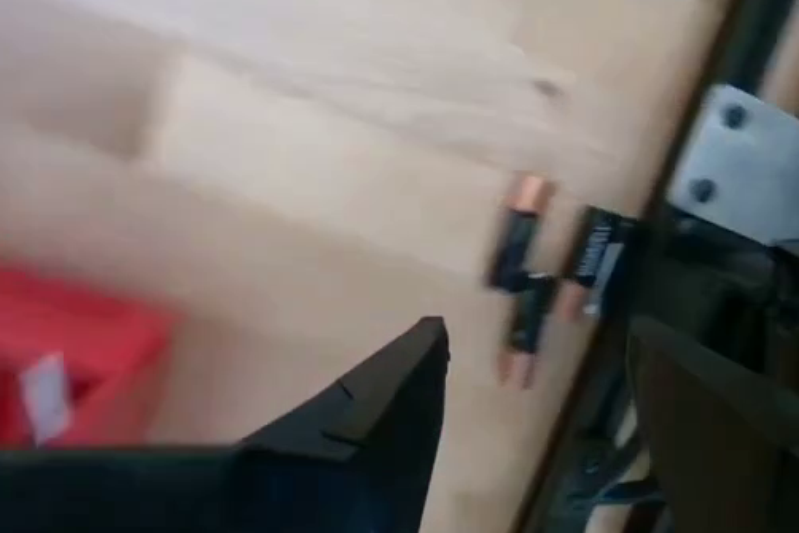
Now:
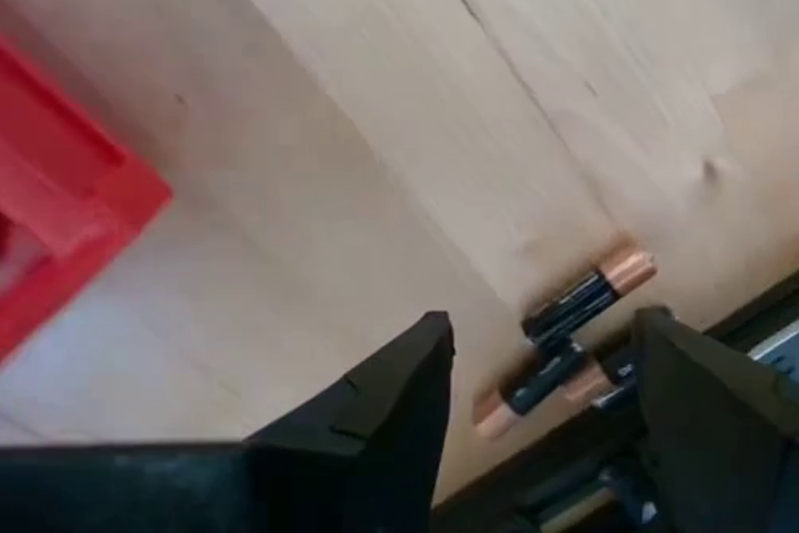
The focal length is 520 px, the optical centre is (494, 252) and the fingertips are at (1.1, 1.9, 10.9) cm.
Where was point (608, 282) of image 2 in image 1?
[523, 210]
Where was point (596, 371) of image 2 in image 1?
[568, 287]
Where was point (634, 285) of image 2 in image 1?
[544, 201]
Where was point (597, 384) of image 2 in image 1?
[573, 295]
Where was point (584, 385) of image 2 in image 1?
[564, 302]
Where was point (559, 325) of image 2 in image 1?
[509, 263]
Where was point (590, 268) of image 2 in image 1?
[508, 211]
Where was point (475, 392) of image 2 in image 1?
[490, 355]
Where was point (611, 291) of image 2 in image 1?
[530, 215]
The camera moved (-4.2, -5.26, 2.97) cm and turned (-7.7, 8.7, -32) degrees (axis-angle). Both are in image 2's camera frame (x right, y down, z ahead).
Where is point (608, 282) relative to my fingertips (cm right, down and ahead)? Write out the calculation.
Match in image 1: (523, 210)
Lens distortion: small
Corrected for the turn = (523, 210) rotated by (7.7, -8.7, 32) degrees = (485, 143)
Parallax in y = 143 - 282 = -139 px
Pixels from centre = 143 - 252 = -109 px
Depth = (focal length × move down - pixels from centre × move ahead) / parallax = (520 × (-5.26) - (-109) × 2.97) / (-139) = (-2735.2 - (-323.73)) / (-139) = -2411.47 / (-139) = 17.3 cm
Right of the camera = (x - centre x) × depth / focal length = (608 - 494) × 17.3 / 520 = 3.8 cm
Down from the camera = (y - centre y) × depth / focal length = (282 - 252) × 17.3 / 520 = 1.0 cm
From the fingertips = (right, down, depth) - fingertips = (3.8, 1.0, 17.3) - (1.1, 1.9, 10.9) = (2.7, -0.9, 6.4) cm
Between the fingers? no
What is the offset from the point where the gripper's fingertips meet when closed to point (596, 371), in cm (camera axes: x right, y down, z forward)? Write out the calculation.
Match in image 1: (568, 287)
Lens distortion: small
Corrected for the turn = (568, 287) rotated by (7.7, -8.7, 32) degrees = (482, 233)
Parallax in y = 233 - 371 = -138 px
Pixels from centre = 233 - 252 = -19 px
Depth = (focal length × move down - pixels from centre × move ahead) / parallax = (520 × (-5.26) - (-19) × 2.97) / (-138) = (-2735.2 - (-56.43)) / (-138) = -2678.77 / (-138) = 19.4 cm
Right of the camera = (x - centre x) × depth / focal length = (596 - 494) × 19.4 / 520 = 3.8 cm
Down from the camera = (y - centre y) × depth / focal length = (371 - 252) × 19.4 / 520 = 4.4 cm
From the fingertips = (right, down, depth) - fingertips = (3.8, 4.4, 19.4) - (1.1, 1.9, 10.9) = (2.7, 2.5, 8.5) cm
Between the fingers? no
